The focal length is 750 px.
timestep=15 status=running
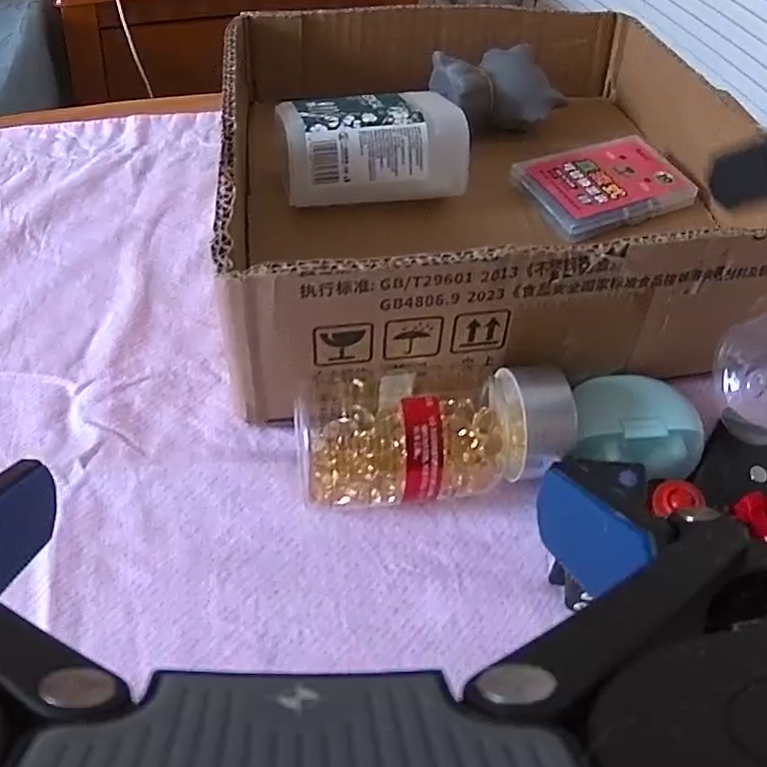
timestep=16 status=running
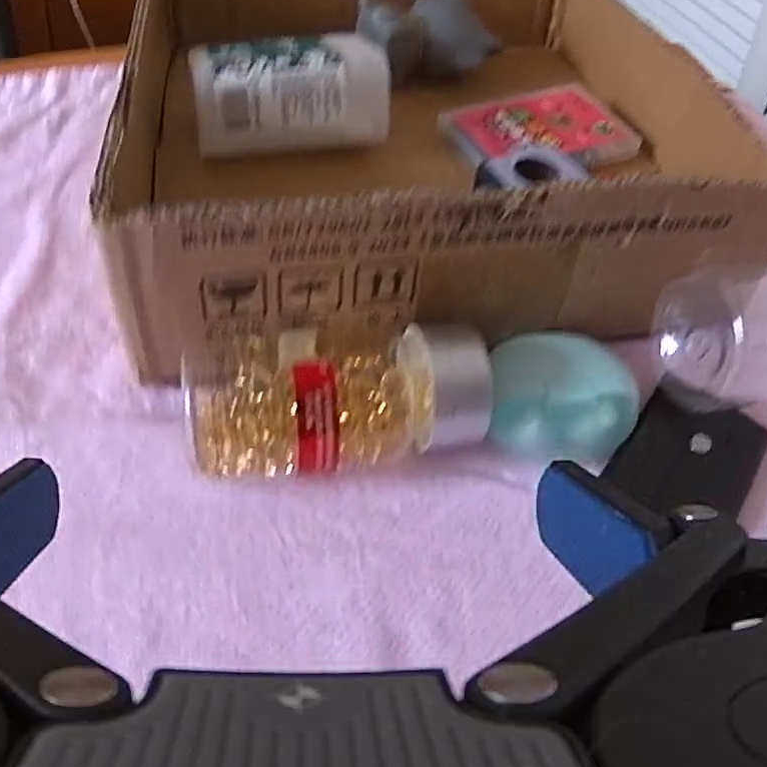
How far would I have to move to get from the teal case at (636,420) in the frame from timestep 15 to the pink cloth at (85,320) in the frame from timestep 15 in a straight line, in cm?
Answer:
23.1
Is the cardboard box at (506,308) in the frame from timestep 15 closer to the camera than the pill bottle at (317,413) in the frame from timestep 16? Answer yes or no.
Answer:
No.
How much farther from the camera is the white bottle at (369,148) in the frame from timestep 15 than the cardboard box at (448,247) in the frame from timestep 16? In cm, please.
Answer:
9.4
